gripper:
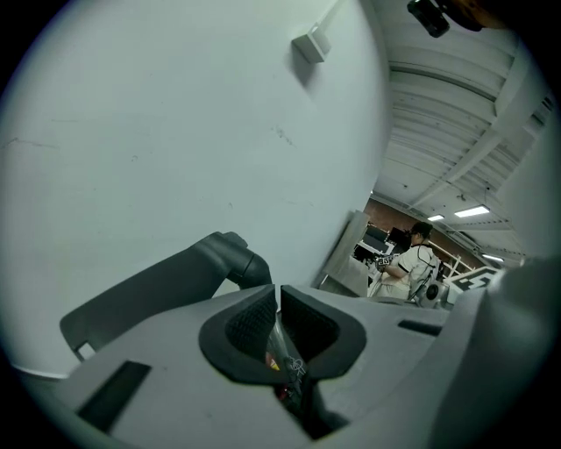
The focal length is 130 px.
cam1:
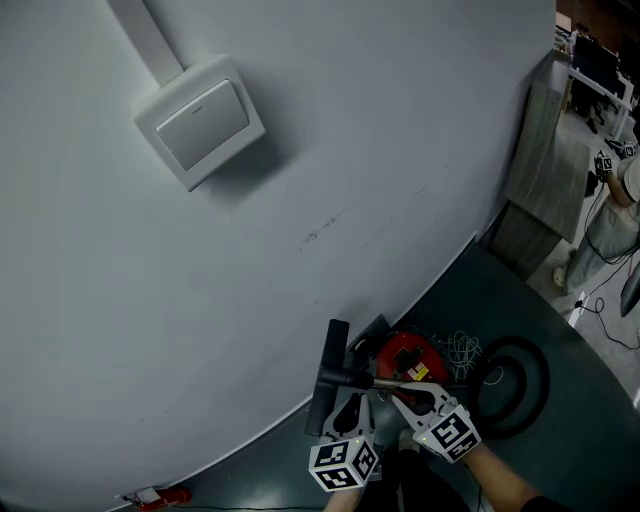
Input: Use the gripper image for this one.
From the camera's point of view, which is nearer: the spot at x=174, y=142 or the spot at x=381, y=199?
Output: spot at x=174, y=142
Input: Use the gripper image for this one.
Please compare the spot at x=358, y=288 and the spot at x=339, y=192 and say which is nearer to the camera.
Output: spot at x=339, y=192
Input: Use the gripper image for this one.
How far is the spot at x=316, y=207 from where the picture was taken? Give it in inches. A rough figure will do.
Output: 22
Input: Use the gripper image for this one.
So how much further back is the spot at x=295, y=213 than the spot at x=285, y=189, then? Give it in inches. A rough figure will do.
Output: 4
